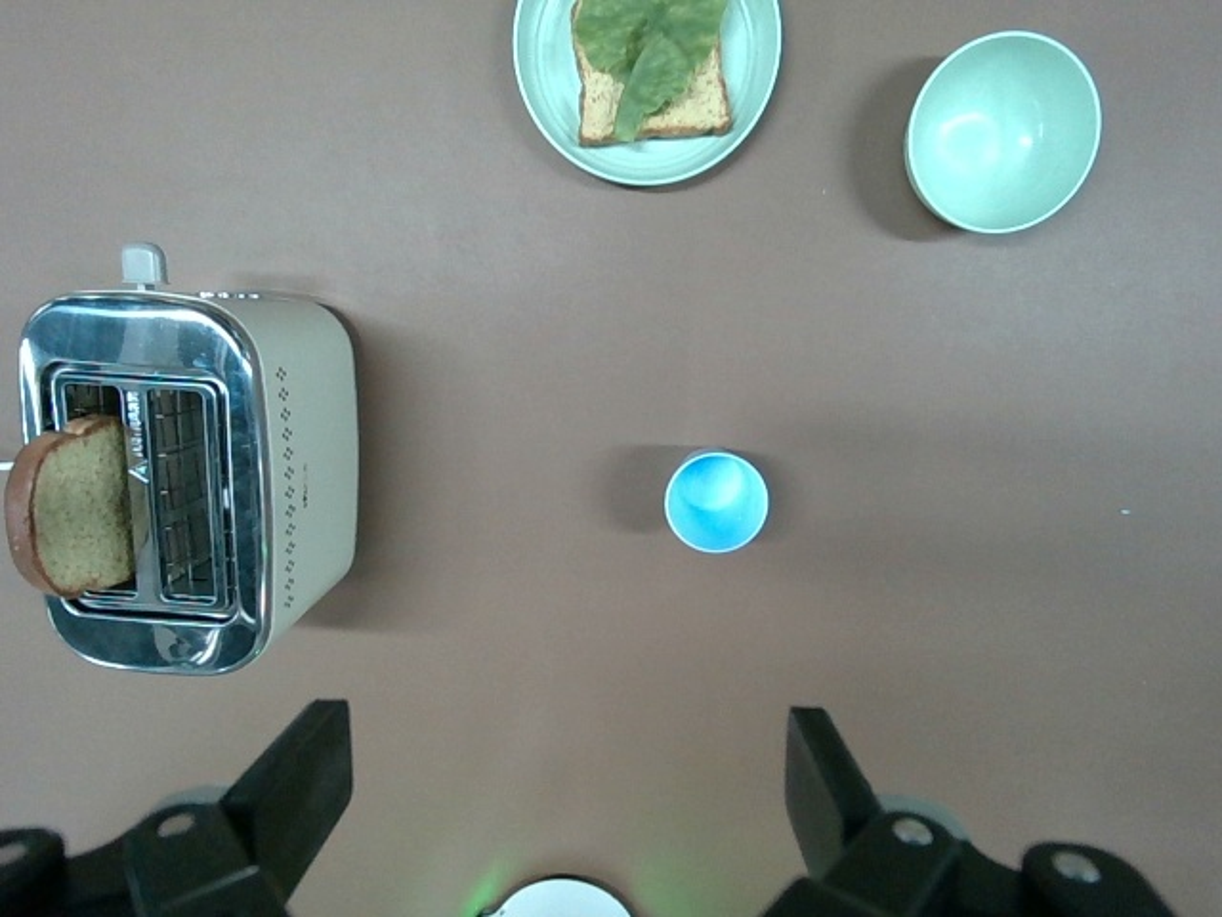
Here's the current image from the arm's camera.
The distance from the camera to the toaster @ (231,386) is 45.4 centimetres.
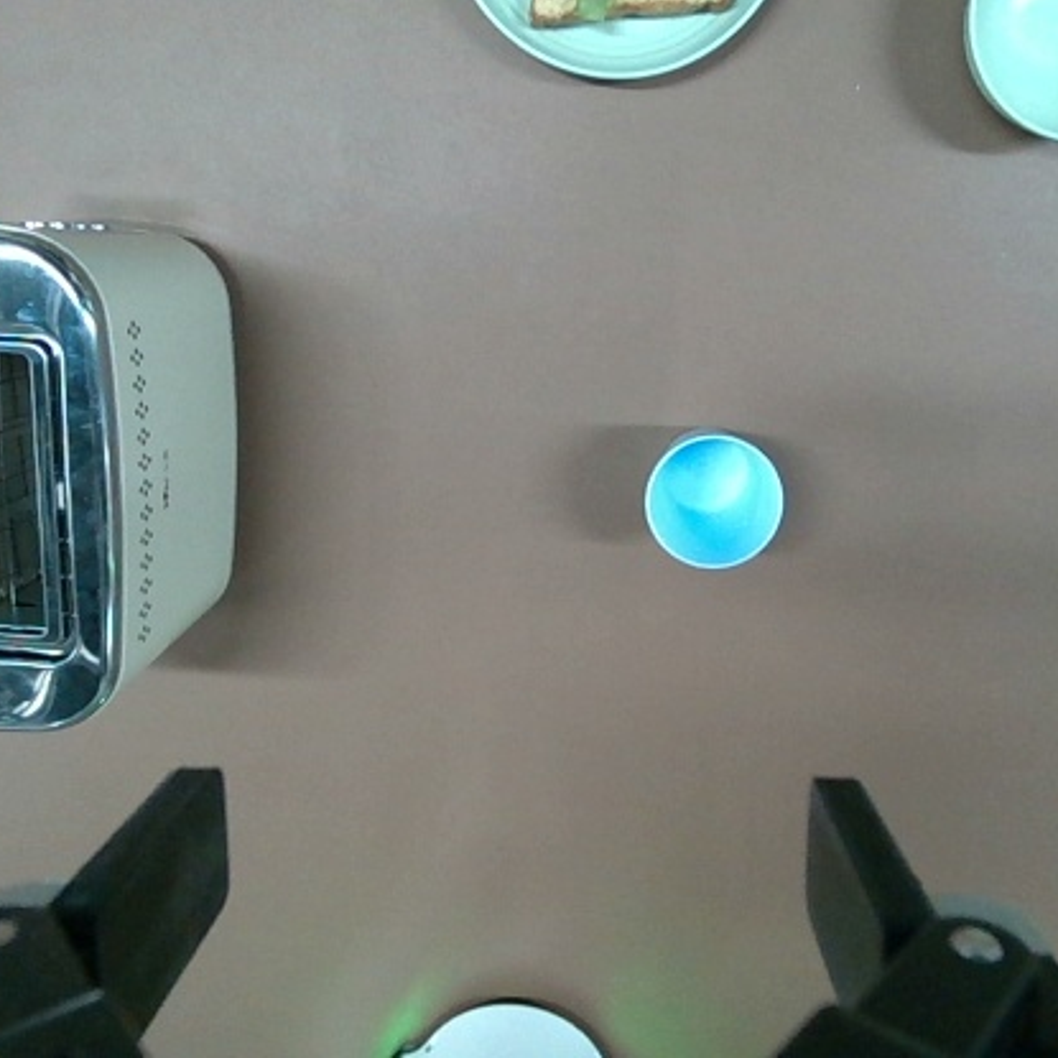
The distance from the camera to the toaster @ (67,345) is 45.5 centimetres.
